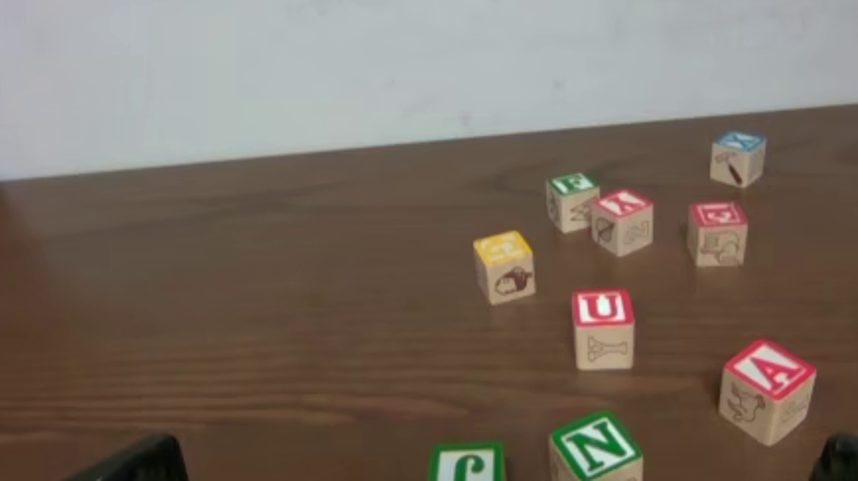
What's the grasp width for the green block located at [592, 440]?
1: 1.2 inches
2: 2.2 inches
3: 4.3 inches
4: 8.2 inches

1

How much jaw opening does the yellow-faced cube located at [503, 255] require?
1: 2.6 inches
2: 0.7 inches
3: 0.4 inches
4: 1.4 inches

4

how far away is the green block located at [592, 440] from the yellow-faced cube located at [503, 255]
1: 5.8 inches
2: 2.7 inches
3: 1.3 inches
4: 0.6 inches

1

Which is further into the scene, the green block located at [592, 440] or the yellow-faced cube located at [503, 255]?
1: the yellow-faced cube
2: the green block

1

